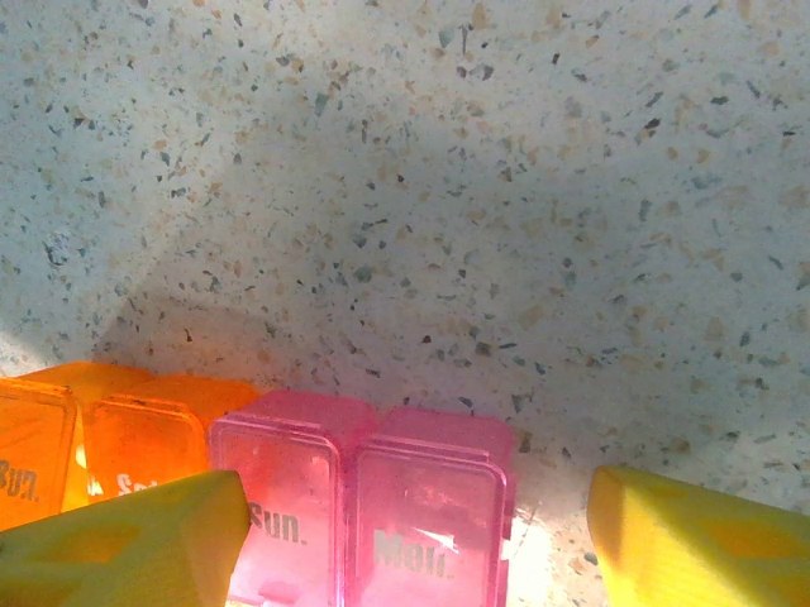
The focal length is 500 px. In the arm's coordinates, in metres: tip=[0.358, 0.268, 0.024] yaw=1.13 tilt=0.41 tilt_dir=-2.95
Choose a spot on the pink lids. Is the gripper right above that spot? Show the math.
Pink lids: pixel (361, 519)
Going straight down, the gripper lands at: (414, 492)
Offset right in the picture ≈ -0.008 m
Offset up in the picture ≈ -0.003 m
Picture right, in the arm's axes = (cos(yaw), sin(yaw)) = (cos(1.13), sin(1.13)) = (0.427, 0.904)
Picture up, in the arm's axes = (-sin(yaw), cos(yaw)) = (-0.904, 0.427)
Move = offset right · picture right + offset up · picture up = -0.008 · (0.427, 0.904) + (-0.003) · (-0.904, 0.427) = (-0.001, -0.009) m
Goal = tip + move = (0.358, 0.268) + (-0.001, -0.009) = (0.357, 0.259) m
Distance to move = √((-0.001)² + (-0.009)²) = 0.009 m
Lined up (within 0.02 m)? 0.009 < 0.02, so yes
